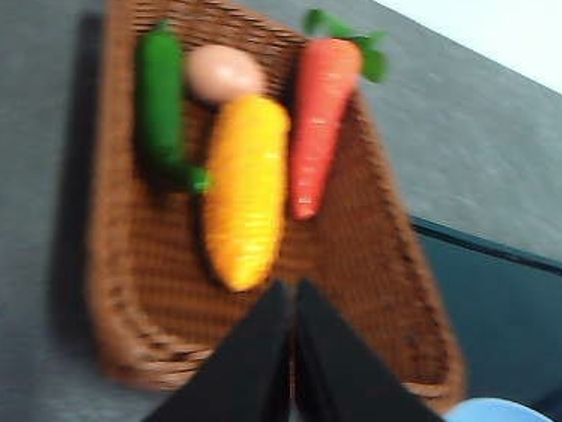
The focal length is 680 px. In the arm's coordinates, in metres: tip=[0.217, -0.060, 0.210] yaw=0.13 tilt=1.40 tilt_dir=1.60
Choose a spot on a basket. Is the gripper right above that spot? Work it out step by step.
Basket: at (123, 283)
Where the gripper would land: below the image
Error right in the image ≈ -0.006 m
Error up in the image ≈ 0.105 m
Image right, in the arm's axes = (cos(yaw), sin(yaw)) = (cos(0.13), sin(0.13)) = (0.992, 0.130)
Image up, in the arm's axes = (-sin(yaw), cos(yaw)) = (-0.130, 0.992)
Move = error right × image right + error up × image up = -0.006 × (0.992, 0.130) + 0.105 × (-0.130, 0.992) = (-0.020, 0.103) m
New position = tip + move = (0.217, -0.060) + (-0.020, 0.103) = (0.197, 0.043) m
Distance to move = √((-0.020)² + 0.103²) = 0.105 m
Lined up (within 0.02 m)? 0.105 ≥ 0.02, so no
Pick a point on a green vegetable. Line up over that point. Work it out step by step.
Green vegetable: at (161, 102)
Where the gripper would land: below the image
Error right in the image ≈ -0.013 m
Error up in the image ≈ 0.263 m
Image right, in the arm's axes = (cos(yaw), sin(yaw)) = (cos(0.13), sin(0.13)) = (0.992, 0.130)
Image up, in the arm's axes = (-sin(yaw), cos(yaw)) = (-0.130, 0.992)
Move = error right × image right + error up × image up = -0.013 × (0.992, 0.130) + 0.263 × (-0.130, 0.992) = (-0.047, 0.259) m
New position = tip + move = (0.217, -0.060) + (-0.047, 0.259) = (0.170, 0.199) m
Distance to move = √((-0.047)² + 0.259²) = 0.263 m
Lined up to begin with (within 0.02 m)? 0.263 ≥ 0.02, so no
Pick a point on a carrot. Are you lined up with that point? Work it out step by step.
Carrot: at (322, 122)
Where the gripper would land: below the image
Error right in the image ≈ 0.092 m
Error up in the image ≈ 0.307 m
Image right, in the arm's axes = (cos(yaw), sin(yaw)) = (cos(0.13), sin(0.13)) = (0.992, 0.130)
Image up, in the arm's axes = (-sin(yaw), cos(yaw)) = (-0.130, 0.992)
Move = error right × image right + error up × image up = 0.092 × (0.992, 0.130) + 0.307 × (-0.130, 0.992) = (0.051, 0.317) m
New position = tip + move = (0.217, -0.060) + (0.051, 0.317) = (0.268, 0.257) m
Distance to move = √(0.051² + 0.317²) = 0.321 m
Lined up (within 0.02 m)? 0.321 ≥ 0.02, so no
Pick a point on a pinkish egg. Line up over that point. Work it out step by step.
Pinkish egg: at (223, 74)
Where the gripper would land: below the image
Error right in the image ≈ 0.018 m
Error up in the image ≈ 0.312 m
Image right, in the arm's axes = (cos(yaw), sin(yaw)) = (cos(0.13), sin(0.13)) = (0.992, 0.130)
Image up, in the arm's axes = (-sin(yaw), cos(yaw)) = (-0.130, 0.992)
Move = error right × image right + error up × image up = 0.018 × (0.992, 0.130) + 0.312 × (-0.130, 0.992) = (-0.023, 0.312) m
New position = tip + move = (0.217, -0.060) + (-0.023, 0.312) = (0.194, 0.252) m
Distance to move = √((-0.023)² + 0.312²) = 0.313 m
Lined up to begin with (within 0.02 m)? 0.313 ≥ 0.02, so no
